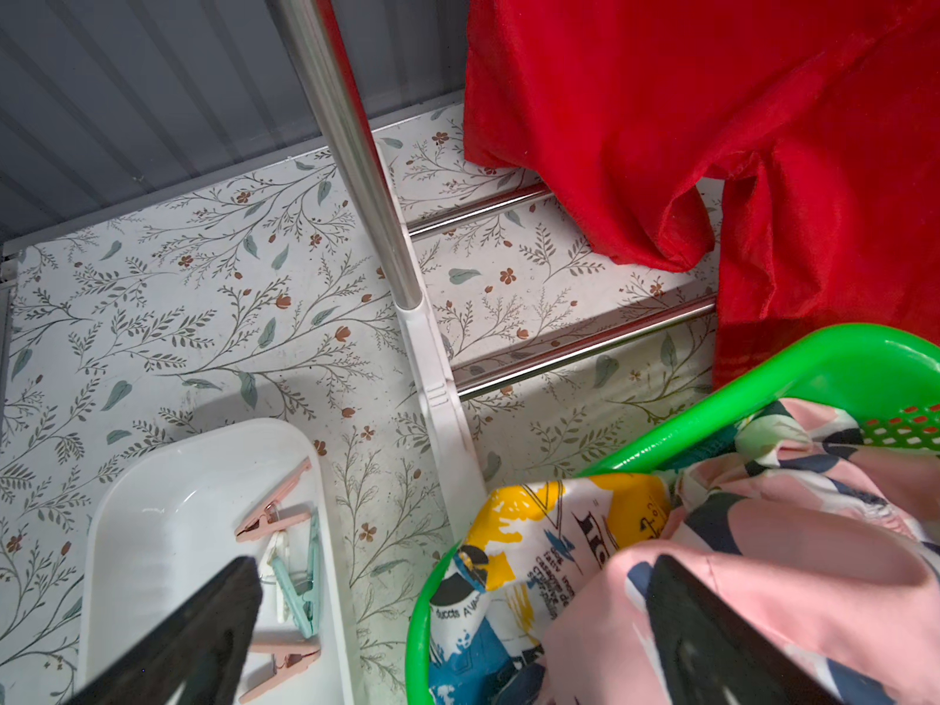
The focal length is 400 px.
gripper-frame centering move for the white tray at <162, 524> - left by 231 millimeters, down by 171 millimeters
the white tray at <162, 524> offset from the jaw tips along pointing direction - 162 millimeters
